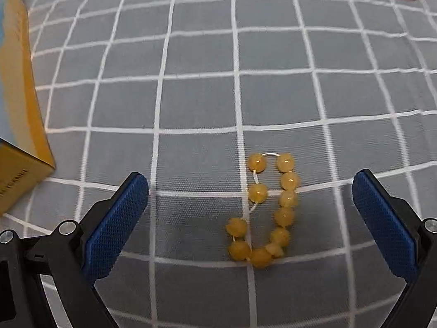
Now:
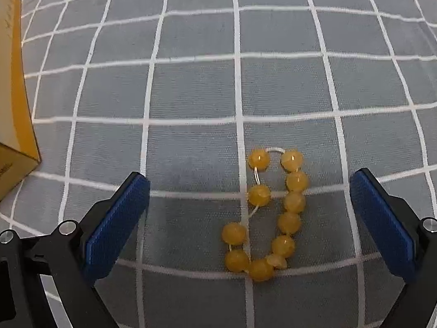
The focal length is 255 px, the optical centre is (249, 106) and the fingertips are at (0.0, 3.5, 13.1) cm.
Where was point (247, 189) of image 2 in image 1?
[247, 188]
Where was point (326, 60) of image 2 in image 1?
[315, 75]
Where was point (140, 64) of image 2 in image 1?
[149, 80]
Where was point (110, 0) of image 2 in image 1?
[117, 19]
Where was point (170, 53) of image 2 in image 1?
[176, 70]
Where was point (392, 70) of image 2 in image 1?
[375, 82]
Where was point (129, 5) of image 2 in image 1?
[136, 24]
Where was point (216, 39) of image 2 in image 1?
[217, 58]
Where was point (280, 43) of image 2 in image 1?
[274, 61]
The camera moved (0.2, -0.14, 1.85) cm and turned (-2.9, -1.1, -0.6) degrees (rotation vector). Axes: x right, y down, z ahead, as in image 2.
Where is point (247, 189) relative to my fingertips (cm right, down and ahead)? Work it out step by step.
Same point in image 1: (247, 188)
Lens distortion: small
Without the rotation = (247, 188) rotated by (2.9, 1.1, 0.6) degrees = (251, 174)
Parallax in y = 174 - 189 = -15 px
Pixels from centre = 174 - 106 = 68 px
Depth = (focal length * move down - pixels from centre * move ahead) / parallax = (255 * (-0.14) - 68 * 1.85) / (-15) = (-35.7 - 125.8) / (-15) = -161.5 / (-15) = 10.8 cm
Right of the camera ≈ -0.1 cm
Down from the camera ≈ 3.7 cm
From the fingertips = (right, down, depth) - fingertips = (-0.1, 3.7, 10.8) - (0.0, 3.5, 13.1) = (-0.1, 0.2, -2.3) cm
Between the fingers? yes
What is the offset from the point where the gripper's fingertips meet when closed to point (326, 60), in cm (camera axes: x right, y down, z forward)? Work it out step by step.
Same point in image 1: (315, 75)
Lens distortion: small
Without the rotation = (315, 75) rotated by (2.9, 1.1, 0.6) degrees = (321, 62)
Parallax in x = 321 - 326 = -5 px, too small to triangulate
Estimated depth ≈ 13.8 cm
Right of the camera ≈ 4.4 cm
Down from the camera ≈ -2.6 cm
From the fingertips = (right, down, depth) - fingertips = (4.4, -2.6, 13.8) - (0.0, 3.5, 13.1) = (4.4, -6.1, 0.7) cm
Between the fingers? no
